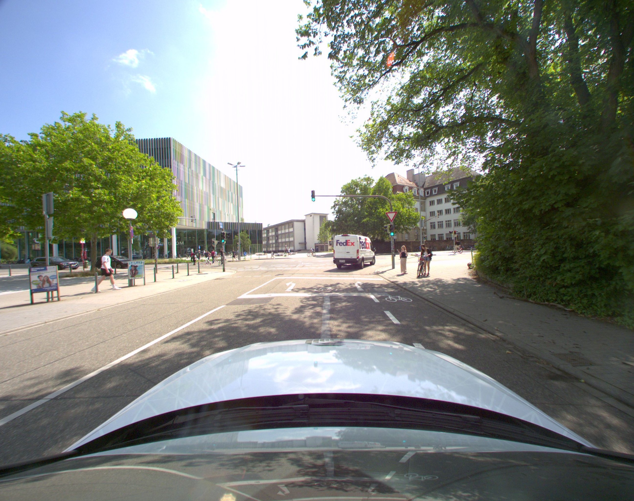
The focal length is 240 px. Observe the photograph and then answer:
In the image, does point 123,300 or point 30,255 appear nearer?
point 123,300

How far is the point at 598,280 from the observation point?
4.69 m

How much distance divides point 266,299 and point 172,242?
69121 mm

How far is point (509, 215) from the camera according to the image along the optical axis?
258 inches

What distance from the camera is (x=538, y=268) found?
5.85 m

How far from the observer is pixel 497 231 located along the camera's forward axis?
8.92 metres

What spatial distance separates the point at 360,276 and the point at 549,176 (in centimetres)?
871

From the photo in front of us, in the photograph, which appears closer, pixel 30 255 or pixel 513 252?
pixel 513 252

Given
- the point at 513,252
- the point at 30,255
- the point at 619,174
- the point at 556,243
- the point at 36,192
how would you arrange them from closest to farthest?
the point at 619,174 → the point at 556,243 → the point at 513,252 → the point at 36,192 → the point at 30,255

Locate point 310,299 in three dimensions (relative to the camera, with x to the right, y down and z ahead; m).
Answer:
(-0.34, 1.52, 7.26)

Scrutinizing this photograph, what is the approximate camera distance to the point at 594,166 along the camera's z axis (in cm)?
525

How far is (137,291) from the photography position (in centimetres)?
1048

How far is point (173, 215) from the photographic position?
1808cm

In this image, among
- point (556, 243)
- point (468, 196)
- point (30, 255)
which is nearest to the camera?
point (556, 243)

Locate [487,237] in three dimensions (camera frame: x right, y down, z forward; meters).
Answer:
(6.05, -0.42, 8.67)

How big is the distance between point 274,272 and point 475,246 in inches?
482

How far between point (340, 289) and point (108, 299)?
8.55 metres

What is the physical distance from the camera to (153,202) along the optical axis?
57.6 ft

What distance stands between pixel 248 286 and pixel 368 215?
38.9m

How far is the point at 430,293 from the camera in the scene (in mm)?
7732

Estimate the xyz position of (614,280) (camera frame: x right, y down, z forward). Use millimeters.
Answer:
(5365, 570, 4342)

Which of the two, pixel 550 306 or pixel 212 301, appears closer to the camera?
pixel 550 306

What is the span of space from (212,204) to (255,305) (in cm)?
7515
